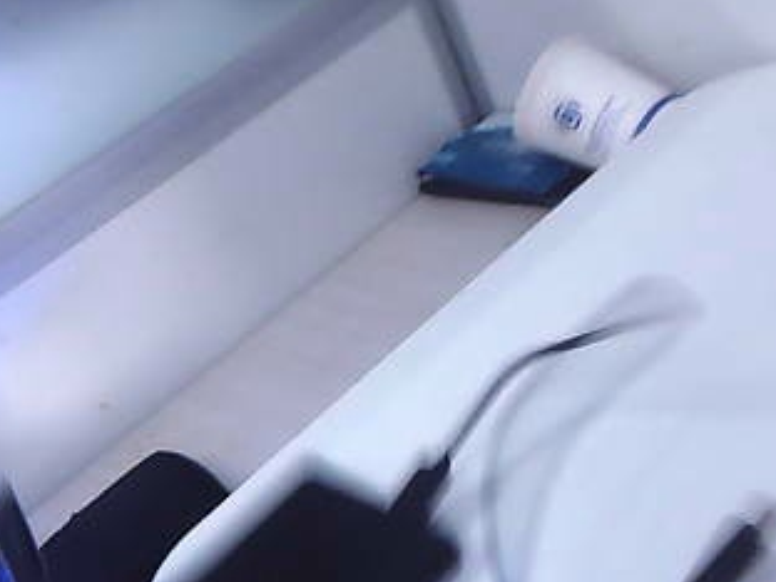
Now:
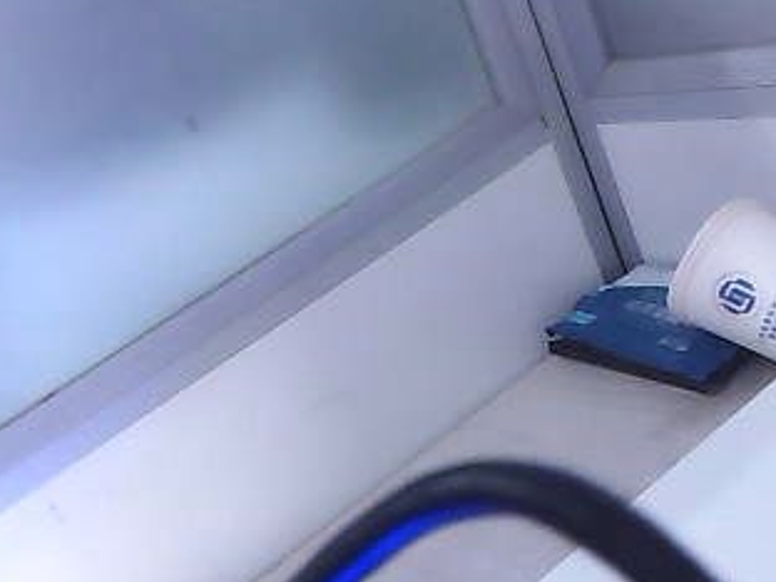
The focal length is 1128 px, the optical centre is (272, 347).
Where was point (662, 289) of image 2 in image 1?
[511, 127]
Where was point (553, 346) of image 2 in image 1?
[424, 187]
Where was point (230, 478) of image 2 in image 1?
[148, 304]
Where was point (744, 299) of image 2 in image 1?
[573, 117]
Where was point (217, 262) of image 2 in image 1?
[125, 112]
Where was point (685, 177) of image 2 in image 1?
[525, 27]
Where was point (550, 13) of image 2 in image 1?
out of view
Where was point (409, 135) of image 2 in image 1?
out of view
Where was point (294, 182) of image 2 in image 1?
[189, 40]
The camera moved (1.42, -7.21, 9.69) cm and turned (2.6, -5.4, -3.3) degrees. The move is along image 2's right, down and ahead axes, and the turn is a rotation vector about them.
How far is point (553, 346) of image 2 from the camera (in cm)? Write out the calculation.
In image 1: (424, 187)
Lens distortion: small
Without the rotation = (424, 187) rotated by (-2.6, 5.4, 3.3) degrees = (540, 249)
Shift in y = 249 - 346 = -97 px
Pixels from centre = 249 - 347 = -98 px
Depth = (focal length * move down - pixels from centre * move ahead) / shift = (1128 * (-7.21) - (-98) * 9.69) / (-97) = (-8132.88 - (-949.62)) / (-97) = -7183.26 / (-97) = 74.1 cm
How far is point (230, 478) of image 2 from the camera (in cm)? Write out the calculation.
In image 1: (148, 304)
Lens distortion: small
Without the rotation = (148, 304) rotated by (-2.6, 5.4, 3.3) degrees = (256, 351)
Shift in y = 351 - 478 = -127 px
Pixels from centre = 351 - 347 = 4 px
Depth = (focal length * move down - pixels from centre * move ahead) / shift = (1128 * (-7.21) - 4 * 9.69) / (-127) = (-8132.88 - 38.76) / (-127) = -8171.64 / (-127) = 64.3 cm
